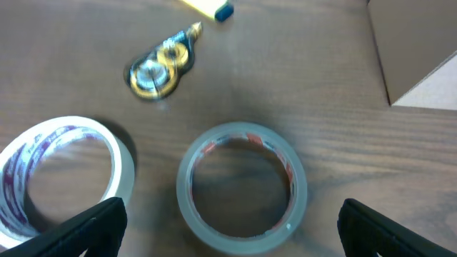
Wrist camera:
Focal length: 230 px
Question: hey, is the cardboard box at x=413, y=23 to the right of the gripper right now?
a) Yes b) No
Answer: a

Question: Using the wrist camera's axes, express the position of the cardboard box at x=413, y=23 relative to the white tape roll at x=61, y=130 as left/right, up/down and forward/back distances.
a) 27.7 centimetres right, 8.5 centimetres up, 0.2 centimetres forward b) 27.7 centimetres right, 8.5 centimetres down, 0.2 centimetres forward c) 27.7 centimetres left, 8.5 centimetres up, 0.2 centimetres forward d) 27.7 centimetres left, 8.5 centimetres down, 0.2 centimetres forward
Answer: a

